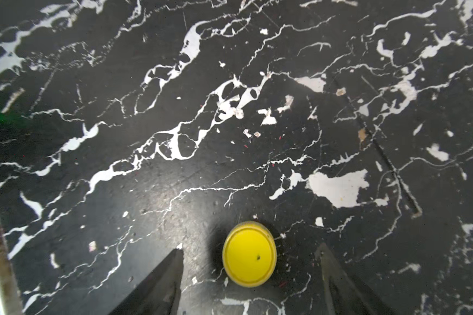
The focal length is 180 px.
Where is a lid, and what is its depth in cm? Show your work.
Location: (249, 254)
Edge pixels: (222, 255), (276, 252)
Size in pixels = sqrt((276 - 222)^2 + (255 - 252)^2) = 54 px
Real size ≈ 3.3 cm
Depth = focal length * real size / size in pixels = 180 * 3.3 / 54 = 11.0 cm
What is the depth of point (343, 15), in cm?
14.2
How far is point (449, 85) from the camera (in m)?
0.132
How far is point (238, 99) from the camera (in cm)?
13.4
